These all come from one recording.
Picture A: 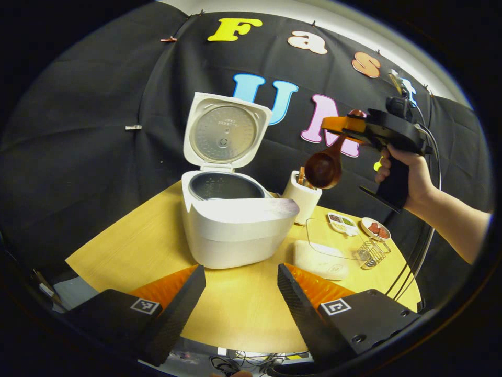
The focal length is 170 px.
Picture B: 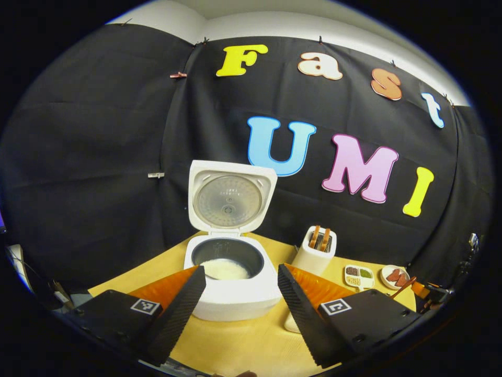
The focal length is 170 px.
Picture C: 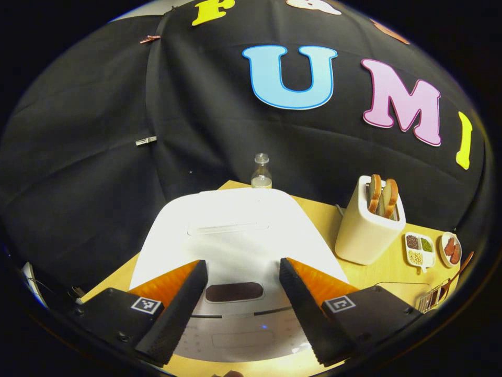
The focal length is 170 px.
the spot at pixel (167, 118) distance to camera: 632 millimeters
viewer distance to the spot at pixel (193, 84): 524 millimeters
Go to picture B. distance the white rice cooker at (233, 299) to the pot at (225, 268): 253 millimeters
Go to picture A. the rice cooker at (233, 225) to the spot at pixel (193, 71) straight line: 917 millimeters
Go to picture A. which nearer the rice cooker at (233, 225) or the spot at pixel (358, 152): The rice cooker at (233, 225)
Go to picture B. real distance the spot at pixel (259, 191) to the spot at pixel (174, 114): 782 millimeters
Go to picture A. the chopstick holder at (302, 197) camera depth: 567 millimeters
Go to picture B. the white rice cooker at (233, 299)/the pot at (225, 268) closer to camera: The white rice cooker
